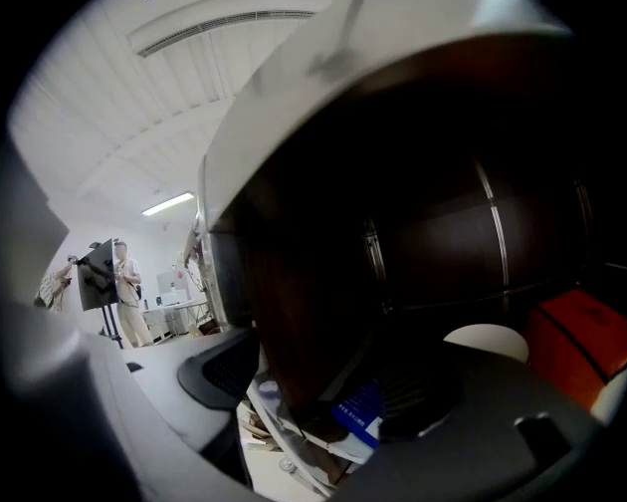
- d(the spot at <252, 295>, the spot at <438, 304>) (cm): 45.6
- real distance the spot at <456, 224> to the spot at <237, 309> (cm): 48.2
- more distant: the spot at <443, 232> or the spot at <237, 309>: spot at <443, 232>
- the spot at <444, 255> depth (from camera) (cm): 31.6
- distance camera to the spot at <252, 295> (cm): 10.3
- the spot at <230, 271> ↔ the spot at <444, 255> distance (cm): 45.7
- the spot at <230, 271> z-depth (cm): 9.6
